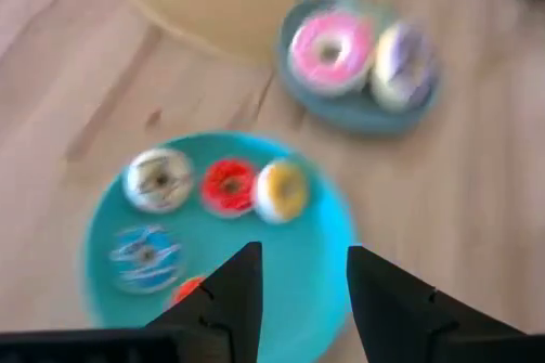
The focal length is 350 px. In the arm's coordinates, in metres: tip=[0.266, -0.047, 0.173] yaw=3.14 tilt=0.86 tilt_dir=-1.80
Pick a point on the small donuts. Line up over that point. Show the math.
Small donuts: pixel (229, 186)
Spot straight below the gripper: (231, 331)
Offset right in the image ~ -0.012 m
Offset up in the image ~ 0.116 m
Image right, in the arm's axes = (cos(yaw), sin(yaw)) = (cos(3.14), sin(3.14)) = (-1.000, 0.002)
Image up, in the arm's axes = (-sin(yaw), cos(yaw)) = (-0.002, -1.000)
Move = offset right * image right + offset up * image up = -0.012 * (-1.000, 0.002) + 0.116 * (-0.002, -1.000) = (0.012, -0.116) m
New position = tip + move = (0.266, -0.047) + (0.012, -0.116) = (0.278, -0.163) m
Length of the move = sqrt(0.012**2 + (-0.116)**2) = 0.117 m
Lined up before the move (within 0.02 m)? 0.117 >= 0.02, so no
